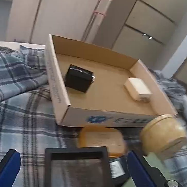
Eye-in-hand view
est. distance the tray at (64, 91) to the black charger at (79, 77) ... 0.07 meters
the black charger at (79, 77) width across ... 0.04 meters
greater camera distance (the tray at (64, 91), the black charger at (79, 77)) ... the black charger
